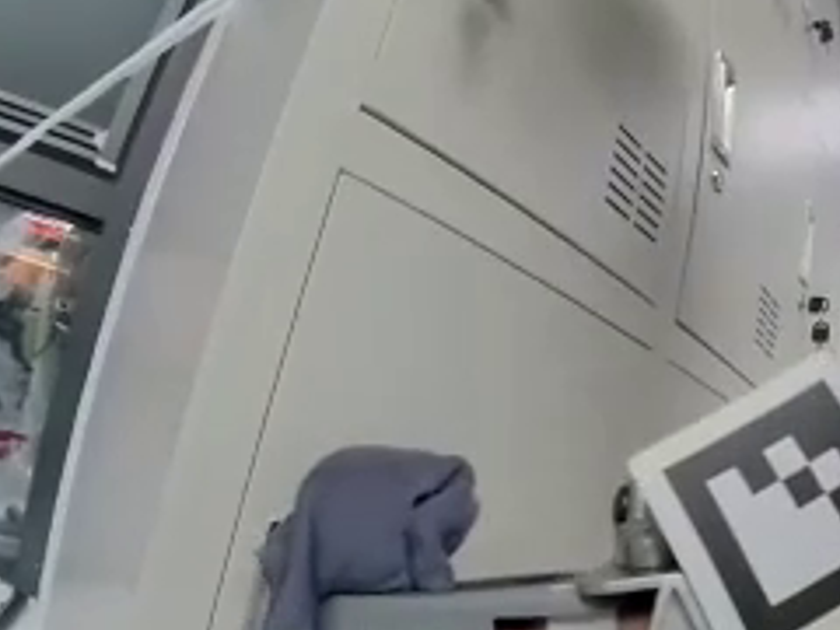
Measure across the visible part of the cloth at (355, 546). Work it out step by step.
Physical span ≈ 7.2 cm
Edges: (264, 546), (460, 546)
Span in pixels = 460 − 264 = 196 px
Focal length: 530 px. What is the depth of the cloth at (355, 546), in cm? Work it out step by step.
Distance from the camera = focal length × physical span ÷ span in pixels = 530 × 7.2 ÷ 196 = 19.5 cm
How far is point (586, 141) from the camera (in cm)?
29.6
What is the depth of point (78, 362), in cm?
78.4
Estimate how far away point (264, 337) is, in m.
0.203
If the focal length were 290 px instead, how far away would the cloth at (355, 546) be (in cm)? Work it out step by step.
Distance from the camera = focal length × physical span ÷ span in pixels = 290 × 7.2 ÷ 196 = 10.7 cm
